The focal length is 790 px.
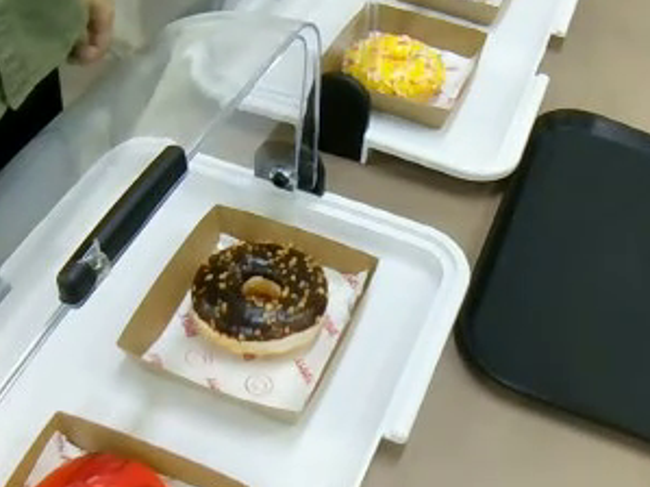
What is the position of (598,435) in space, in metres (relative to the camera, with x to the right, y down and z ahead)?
(0.186, 0.128, 0.500)

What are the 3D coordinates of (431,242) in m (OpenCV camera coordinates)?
(0.079, -0.001, 0.582)

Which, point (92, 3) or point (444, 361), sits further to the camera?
point (92, 3)

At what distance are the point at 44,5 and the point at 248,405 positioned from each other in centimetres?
41.3

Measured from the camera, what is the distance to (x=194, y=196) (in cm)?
62.4

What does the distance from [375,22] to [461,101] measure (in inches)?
5.75

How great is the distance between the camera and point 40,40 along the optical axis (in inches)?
26.72

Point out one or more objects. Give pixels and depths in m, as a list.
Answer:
- black tray (633, 279): 0.605 m

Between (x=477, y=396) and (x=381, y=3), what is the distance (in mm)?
486

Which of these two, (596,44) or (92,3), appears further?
(596,44)

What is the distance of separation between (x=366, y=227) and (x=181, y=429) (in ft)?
0.681

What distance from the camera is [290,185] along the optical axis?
587 mm

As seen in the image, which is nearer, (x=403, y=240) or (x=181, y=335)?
(x=181, y=335)

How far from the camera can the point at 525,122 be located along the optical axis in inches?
27.37

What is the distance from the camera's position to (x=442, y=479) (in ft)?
1.554

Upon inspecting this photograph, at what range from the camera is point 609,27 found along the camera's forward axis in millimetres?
890

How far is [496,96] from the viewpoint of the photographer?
2.464 feet

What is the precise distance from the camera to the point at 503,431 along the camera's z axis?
499mm
